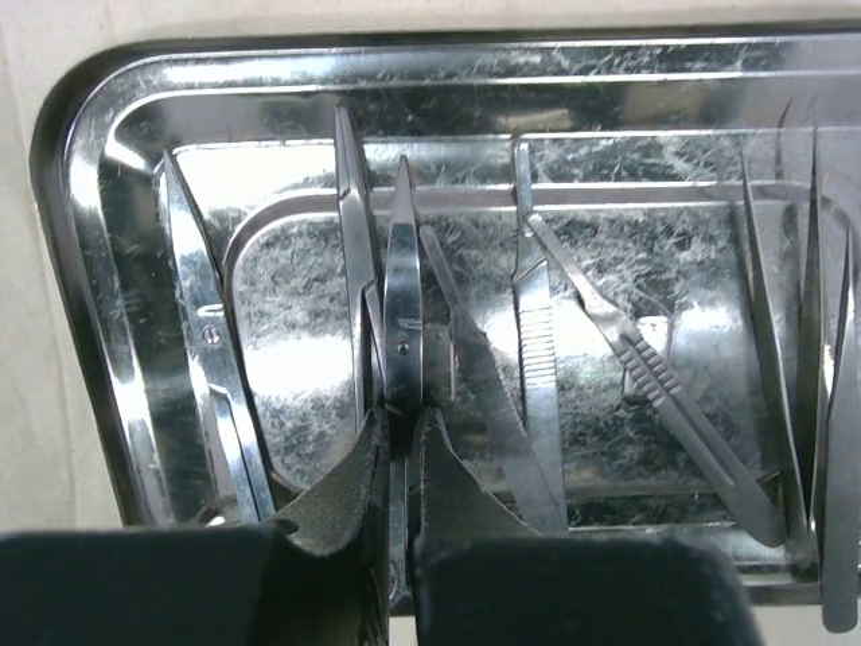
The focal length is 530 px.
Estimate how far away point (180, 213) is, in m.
0.13
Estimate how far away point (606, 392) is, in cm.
15.0
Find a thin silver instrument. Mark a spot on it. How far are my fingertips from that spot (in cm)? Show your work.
Where the fingertips would meet: at (410, 414), depth ≈ 14.8 cm
Thin silver instrument: at (755, 512), depth ≈ 16.2 cm
Forward = object depth - fingertip depth = 16.2 - 14.8 = 1.4 cm
Right of the fingertips ≈ 10.7 cm
Down from the fingertips ≈ 3.3 cm
Distance = sqrt(forward^2 + right^2 + down^2) = sqrt(1.4^2 + 10.7^2 + 3.3^2) = 11.3 cm
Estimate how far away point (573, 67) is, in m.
0.12
